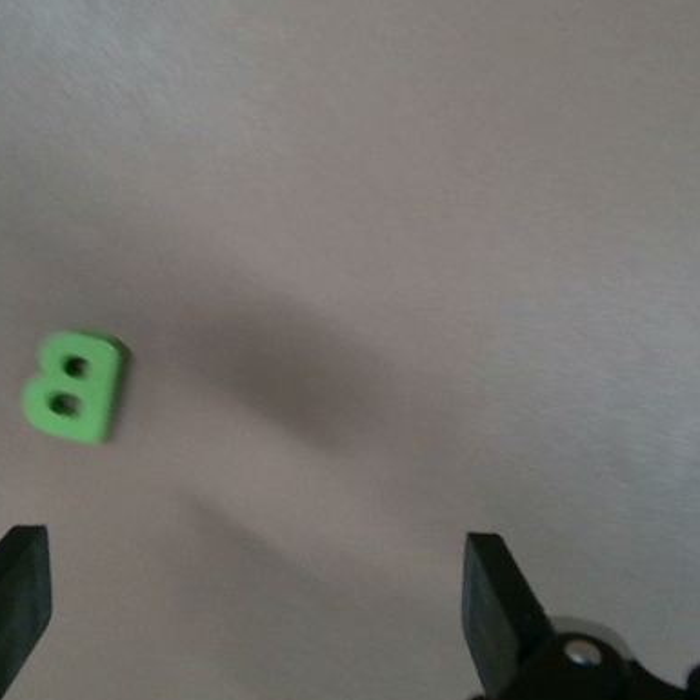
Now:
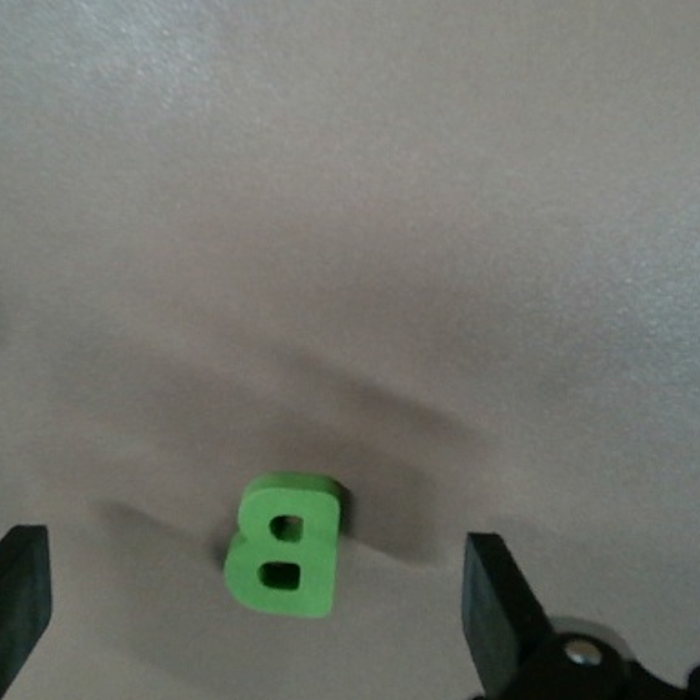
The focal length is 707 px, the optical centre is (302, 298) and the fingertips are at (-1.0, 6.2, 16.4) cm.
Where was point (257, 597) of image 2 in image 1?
[43, 419]
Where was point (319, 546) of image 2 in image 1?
[97, 385]
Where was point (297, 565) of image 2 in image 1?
[78, 398]
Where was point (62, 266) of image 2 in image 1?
out of view
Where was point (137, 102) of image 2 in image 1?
[18, 35]
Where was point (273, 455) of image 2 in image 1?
[77, 314]
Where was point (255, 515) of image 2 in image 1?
[50, 352]
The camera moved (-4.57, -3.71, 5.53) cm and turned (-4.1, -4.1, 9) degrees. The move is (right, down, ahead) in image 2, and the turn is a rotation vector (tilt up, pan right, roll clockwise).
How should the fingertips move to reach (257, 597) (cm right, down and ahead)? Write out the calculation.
Same point in image 1: (43, 419)
Lens distortion: small
Without the rotation = (43, 419) rotated by (4.1, 4.1, -9) degrees = (119, 399)
Shift in y = 399 - 597 = -198 px
Pixels from centre = 399 - 298 = 101 px
Depth = (focal length * move down - pixels from centre * move ahead) / shift = (707 * (-3.71) - 101 * 5.53) / (-198) = (-2622.97 - 558.53) / (-198) = -3181.5 / (-198) = 16.1 cm
Right of the camera = (x - centre x) * depth / focal length = (257 - 302) * 16.1 / 707 = -1.0 cm
Down from the camera = (y - centre y) * depth / focal length = (597 - 298) * 16.1 / 707 = 6.8 cm
From the fingertips = (right, down, depth) - fingertips = (-1.0, 6.8, 16.1) - (-1.0, 6.2, 16.4) = (0.0, 0.6, -0.3) cm
Between the fingers? yes
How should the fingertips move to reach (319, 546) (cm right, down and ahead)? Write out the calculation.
Same point in image 1: (97, 385)
Lens distortion: small
Without the rotation = (97, 385) rotated by (4.1, 4.1, -9) degrees = (164, 359)
Shift in y = 359 - 546 = -187 px
Pixels from centre = 359 - 298 = 61 px
Depth = (focal length * move down - pixels from centre * move ahead) / shift = (707 * (-3.71) - 61 * 5.53) / (-187) = (-2622.97 - 337.33) / (-187) = -2960.3 / (-187) = 15.8 cm
Right of the camera = (x - centre x) * depth / focal length = (319 - 302) * 15.8 / 707 = 0.4 cm
Down from the camera = (y - centre y) * depth / focal length = (546 - 298) * 15.8 / 707 = 5.5 cm
From the fingertips = (right, down, depth) - fingertips = (0.4, 5.5, 15.8) - (-1.0, 6.2, 16.4) = (1.4, -0.7, -0.6) cm
Between the fingers? yes
